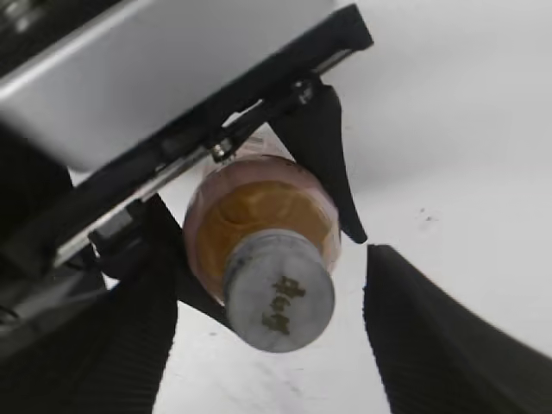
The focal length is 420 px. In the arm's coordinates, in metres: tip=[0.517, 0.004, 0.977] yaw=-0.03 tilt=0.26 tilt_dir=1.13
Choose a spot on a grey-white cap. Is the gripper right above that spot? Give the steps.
Grey-white cap: at (278, 302)
Where the gripper would land: (273, 279)
Offset right in the image ~ -0.001 m
Offset up in the image ~ 0.000 m
Image right, in the arm's axes = (cos(yaw), sin(yaw)) = (cos(-0.03), sin(-0.03)) = (1.000, -0.030)
Image up, in the arm's axes = (-sin(yaw), cos(yaw)) = (0.030, 1.000)
Move = offset right * image right + offset up * image up = -0.001 * (1.000, -0.030) + 0.000 * (0.030, 1.000) = (-0.001, 0.000) m
Target = tip + move = (0.517, 0.004) + (-0.001, 0.000) = (0.516, 0.004) m
Length of the move = sqrt((-0.001)**2 + 0.000**2) = 0.001 m
Lined up (within 0.02 m)? 0.001 < 0.02, so yes
